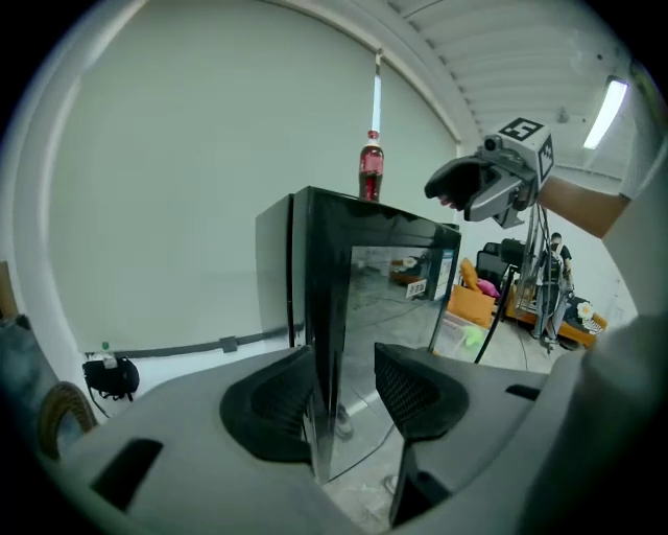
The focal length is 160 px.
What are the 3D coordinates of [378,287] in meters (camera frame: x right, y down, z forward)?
(0.045, 0.023, 0.177)

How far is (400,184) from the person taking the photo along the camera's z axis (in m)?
1.07

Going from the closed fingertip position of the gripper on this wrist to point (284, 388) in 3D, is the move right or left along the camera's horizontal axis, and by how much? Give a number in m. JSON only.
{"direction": "left", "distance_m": 0.035}

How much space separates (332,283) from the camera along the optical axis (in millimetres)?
138

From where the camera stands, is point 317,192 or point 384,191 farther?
point 384,191

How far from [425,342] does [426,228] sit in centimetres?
27.2

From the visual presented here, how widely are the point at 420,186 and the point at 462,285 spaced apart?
148.0 centimetres

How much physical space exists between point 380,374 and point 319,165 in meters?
0.87

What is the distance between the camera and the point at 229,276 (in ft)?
2.02

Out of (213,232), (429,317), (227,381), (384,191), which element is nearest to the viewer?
(227,381)

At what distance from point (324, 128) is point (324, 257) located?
901 millimetres

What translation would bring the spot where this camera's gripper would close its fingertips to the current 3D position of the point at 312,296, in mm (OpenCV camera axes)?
(-30, -30, 20)

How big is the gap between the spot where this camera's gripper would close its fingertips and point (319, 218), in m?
0.09

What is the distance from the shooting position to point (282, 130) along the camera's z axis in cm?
55.9

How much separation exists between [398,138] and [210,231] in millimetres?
1337

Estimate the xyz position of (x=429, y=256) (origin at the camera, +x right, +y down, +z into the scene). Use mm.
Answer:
(146, -18, 235)

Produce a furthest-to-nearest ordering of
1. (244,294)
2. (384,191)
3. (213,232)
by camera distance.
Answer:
1. (384,191)
2. (244,294)
3. (213,232)

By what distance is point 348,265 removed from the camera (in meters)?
0.14

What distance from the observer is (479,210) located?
0.480 feet

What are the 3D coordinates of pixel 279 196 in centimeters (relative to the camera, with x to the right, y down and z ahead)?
(-26.9, -31.9, 65.0)

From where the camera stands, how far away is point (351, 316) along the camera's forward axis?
16.1cm

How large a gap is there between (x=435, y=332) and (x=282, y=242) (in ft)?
1.38

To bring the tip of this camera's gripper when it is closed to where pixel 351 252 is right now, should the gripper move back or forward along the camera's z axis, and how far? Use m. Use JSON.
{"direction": "forward", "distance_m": 0.030}

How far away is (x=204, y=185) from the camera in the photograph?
1.506ft

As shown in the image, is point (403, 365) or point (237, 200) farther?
point (237, 200)

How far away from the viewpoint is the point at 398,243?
0.18m

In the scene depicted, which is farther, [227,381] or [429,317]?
[429,317]
